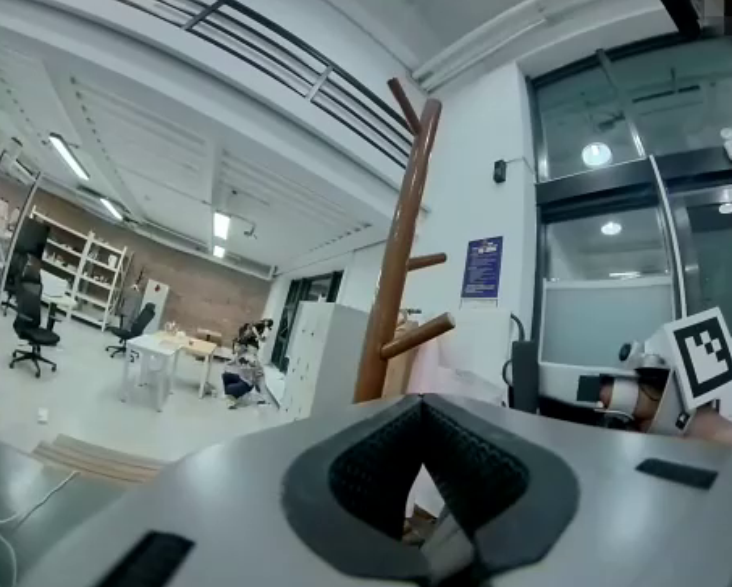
Prompt: Any idea how far the coat rack near x=390, y=285 is from the point at x=553, y=173?
Response: Estimated: 2.44m.

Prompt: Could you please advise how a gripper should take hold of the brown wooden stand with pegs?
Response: Grip the main pole firmly, avoiding the pegs

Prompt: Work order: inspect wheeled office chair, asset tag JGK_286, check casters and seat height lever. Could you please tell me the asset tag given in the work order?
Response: JGK_286

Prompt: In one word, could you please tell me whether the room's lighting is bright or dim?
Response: Bright

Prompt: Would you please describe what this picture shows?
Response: A gripper's dark jaws are in the foreground of a bright indoor workspace with a brown wooden peg stand, desks, office chairs, white shelves and large windows.

Prompt: The point at x=420, y=160 and the point at x=275, y=110: which of them is farther from the lens?
Response: The point at x=275, y=110 sits farther back.

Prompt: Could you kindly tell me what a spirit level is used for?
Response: Checking whether a surface is level or plumb

